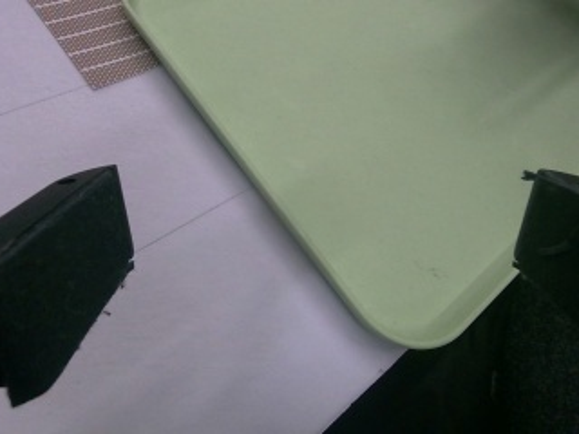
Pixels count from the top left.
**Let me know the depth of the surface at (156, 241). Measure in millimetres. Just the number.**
175

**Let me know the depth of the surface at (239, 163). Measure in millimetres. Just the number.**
195

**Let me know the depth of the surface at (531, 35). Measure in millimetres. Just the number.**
305

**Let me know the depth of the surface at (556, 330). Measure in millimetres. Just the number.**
228

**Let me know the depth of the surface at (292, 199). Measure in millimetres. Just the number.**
197

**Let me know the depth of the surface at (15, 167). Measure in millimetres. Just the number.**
175

